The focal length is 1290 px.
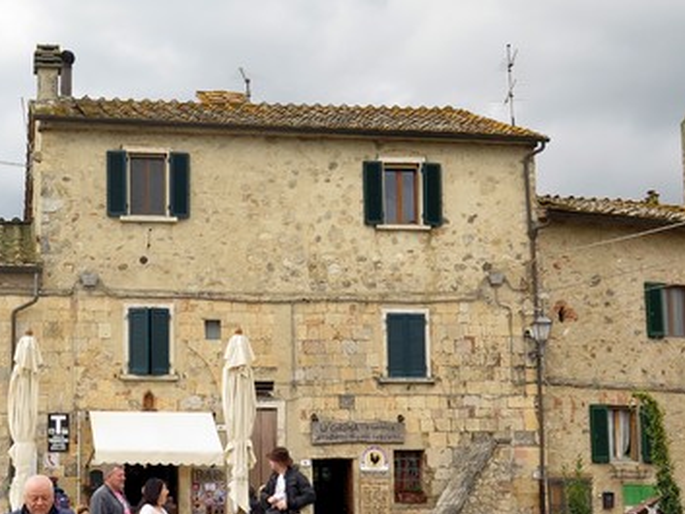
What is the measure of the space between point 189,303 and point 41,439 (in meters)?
3.66

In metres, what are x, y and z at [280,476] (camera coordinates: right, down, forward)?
(-0.67, 2.38, 13.91)

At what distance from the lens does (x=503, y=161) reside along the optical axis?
2571cm

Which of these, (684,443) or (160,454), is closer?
(160,454)

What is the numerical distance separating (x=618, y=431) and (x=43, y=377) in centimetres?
1151

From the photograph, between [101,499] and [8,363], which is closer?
[101,499]

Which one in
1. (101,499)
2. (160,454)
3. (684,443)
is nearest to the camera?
(101,499)

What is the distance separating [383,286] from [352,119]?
347 centimetres

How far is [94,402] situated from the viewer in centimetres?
2279

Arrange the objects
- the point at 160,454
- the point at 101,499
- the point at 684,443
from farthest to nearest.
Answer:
the point at 684,443 → the point at 160,454 → the point at 101,499

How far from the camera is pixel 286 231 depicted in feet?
80.0

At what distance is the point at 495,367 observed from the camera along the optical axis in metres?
24.8

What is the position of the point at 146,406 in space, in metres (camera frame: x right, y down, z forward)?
(-3.53, 2.69, 23.00)

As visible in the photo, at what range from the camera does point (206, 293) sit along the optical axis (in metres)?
23.8

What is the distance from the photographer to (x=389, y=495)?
78.2ft

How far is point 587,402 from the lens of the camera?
25888 millimetres

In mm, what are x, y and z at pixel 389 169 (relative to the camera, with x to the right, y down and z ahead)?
(879, -1671, 25182)

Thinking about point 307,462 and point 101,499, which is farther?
point 307,462

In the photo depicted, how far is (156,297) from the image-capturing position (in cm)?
2351

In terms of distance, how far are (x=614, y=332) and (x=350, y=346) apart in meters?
5.86

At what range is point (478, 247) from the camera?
993 inches

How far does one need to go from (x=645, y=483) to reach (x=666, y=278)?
4.38 m

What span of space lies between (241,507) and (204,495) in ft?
17.1
